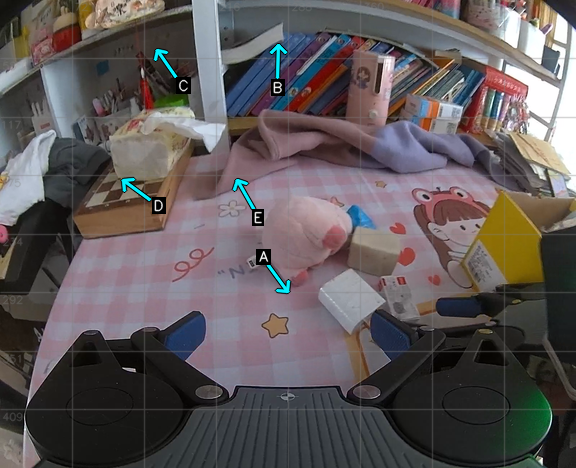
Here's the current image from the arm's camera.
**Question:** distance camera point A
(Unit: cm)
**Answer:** Around 27.9 cm.

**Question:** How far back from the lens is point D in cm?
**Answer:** Somewhere near 34.8 cm.

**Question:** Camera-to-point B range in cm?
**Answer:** Looks like 42.7 cm.

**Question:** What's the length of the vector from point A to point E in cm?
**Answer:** Somewhere around 20.5 cm.

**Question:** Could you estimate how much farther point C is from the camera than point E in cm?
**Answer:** Something like 11.7 cm.

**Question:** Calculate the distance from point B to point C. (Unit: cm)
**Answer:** 36.9 cm or so.

